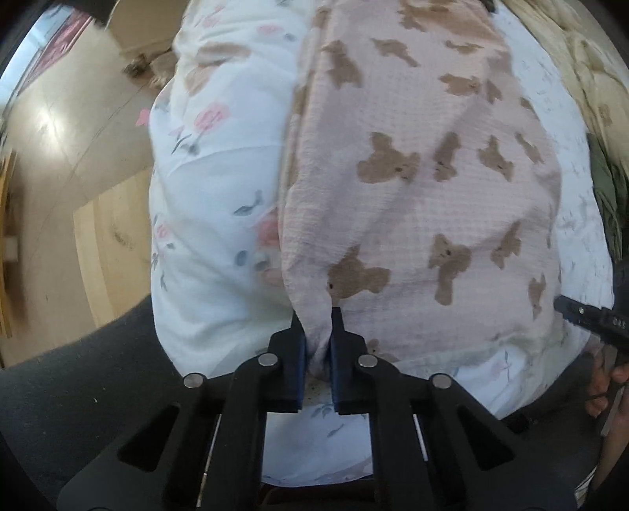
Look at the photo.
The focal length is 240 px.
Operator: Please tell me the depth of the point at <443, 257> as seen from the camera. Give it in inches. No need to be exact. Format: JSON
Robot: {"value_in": 5}
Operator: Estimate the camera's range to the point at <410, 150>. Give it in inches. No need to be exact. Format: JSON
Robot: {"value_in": 5}
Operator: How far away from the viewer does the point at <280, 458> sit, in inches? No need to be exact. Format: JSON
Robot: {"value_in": 3}
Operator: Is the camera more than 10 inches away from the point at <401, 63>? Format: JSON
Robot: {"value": false}
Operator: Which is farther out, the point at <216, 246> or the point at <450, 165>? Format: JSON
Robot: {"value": "point at <450, 165>"}
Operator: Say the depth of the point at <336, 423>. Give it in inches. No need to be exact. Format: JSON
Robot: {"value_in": 4}
